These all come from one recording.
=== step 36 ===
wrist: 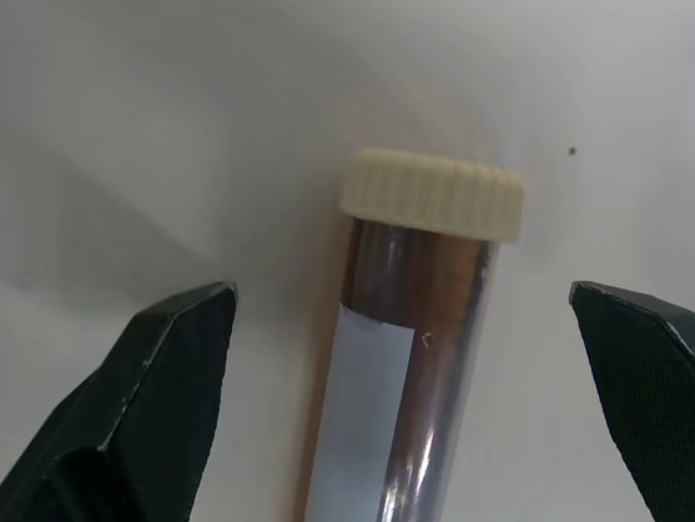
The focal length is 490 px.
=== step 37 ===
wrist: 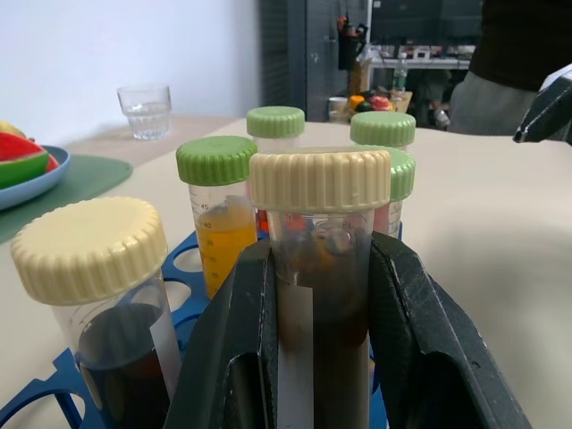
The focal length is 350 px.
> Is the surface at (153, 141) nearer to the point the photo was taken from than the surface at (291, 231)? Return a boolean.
False
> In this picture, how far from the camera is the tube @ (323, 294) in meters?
0.079
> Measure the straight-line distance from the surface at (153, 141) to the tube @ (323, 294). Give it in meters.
0.586
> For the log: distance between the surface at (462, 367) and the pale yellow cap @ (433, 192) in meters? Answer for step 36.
0.040
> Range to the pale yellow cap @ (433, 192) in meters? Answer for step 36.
0.092
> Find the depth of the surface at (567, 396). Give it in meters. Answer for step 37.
0.174
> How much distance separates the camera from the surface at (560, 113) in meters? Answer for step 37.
0.136
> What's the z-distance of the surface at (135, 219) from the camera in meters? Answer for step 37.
0.092
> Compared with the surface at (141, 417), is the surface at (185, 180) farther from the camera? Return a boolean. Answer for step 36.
True
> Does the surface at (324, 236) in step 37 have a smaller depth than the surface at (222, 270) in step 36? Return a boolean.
True
